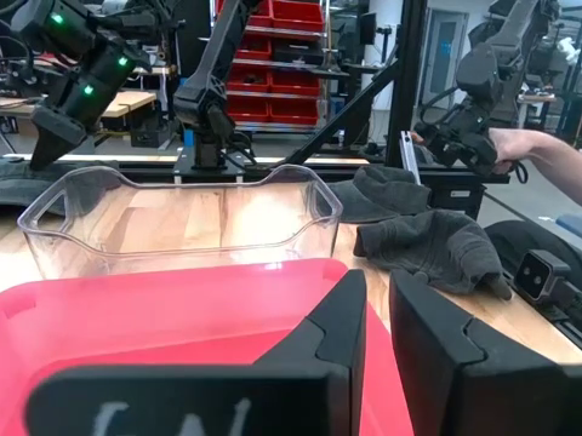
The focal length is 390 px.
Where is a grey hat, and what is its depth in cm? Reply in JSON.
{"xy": [434, 244], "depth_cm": 48.5}
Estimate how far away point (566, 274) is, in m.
0.41
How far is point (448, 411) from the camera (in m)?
0.06
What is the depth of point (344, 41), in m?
3.67
